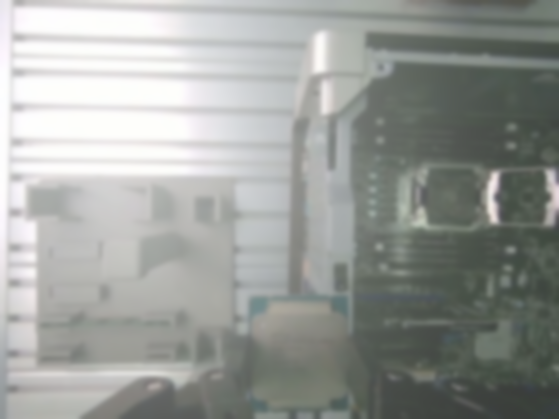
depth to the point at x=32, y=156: 0.39 m.
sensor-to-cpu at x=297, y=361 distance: 0.15 m.
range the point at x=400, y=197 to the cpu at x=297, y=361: 0.28 m.
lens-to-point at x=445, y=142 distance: 0.39 m.
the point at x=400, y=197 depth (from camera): 0.39 m.
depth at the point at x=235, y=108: 0.40 m.
